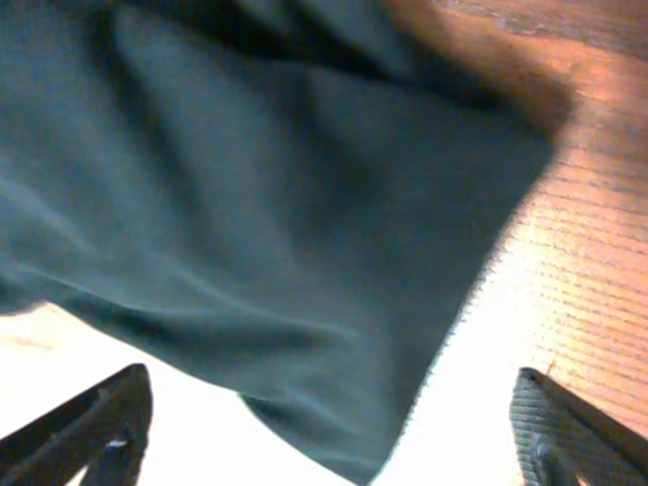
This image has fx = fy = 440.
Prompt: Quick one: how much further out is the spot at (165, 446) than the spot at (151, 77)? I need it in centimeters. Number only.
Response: 9.9

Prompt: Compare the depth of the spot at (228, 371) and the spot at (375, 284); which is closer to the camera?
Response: spot at (375, 284)

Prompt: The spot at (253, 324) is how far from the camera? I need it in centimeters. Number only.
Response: 17.9

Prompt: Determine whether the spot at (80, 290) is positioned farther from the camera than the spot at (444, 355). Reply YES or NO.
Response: YES

